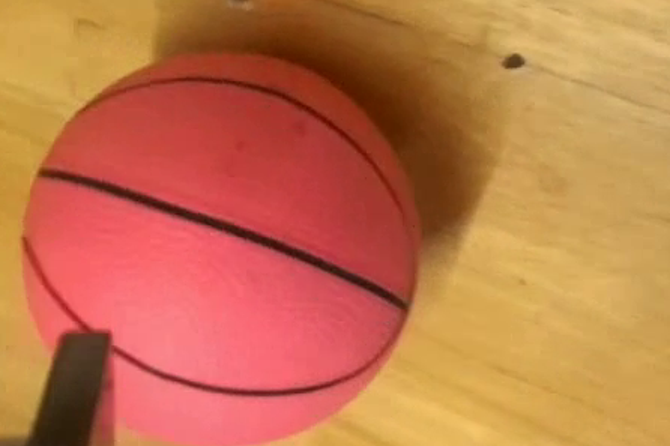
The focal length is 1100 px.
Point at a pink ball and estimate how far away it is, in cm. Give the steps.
Pixel: (221, 218)
Edges: (92, 102), (356, 393)
Size in pixels = sqrt((356 - 92)^2 + (393 - 102)^2) = 393 px
Physical size: about 11.2 cm
Distance = focal length * physical size / size in pixels = 1100 * 11.2 / 393 = 31.3 cm
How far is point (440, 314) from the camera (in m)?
0.388
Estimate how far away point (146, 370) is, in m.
0.305
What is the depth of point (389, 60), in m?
0.336
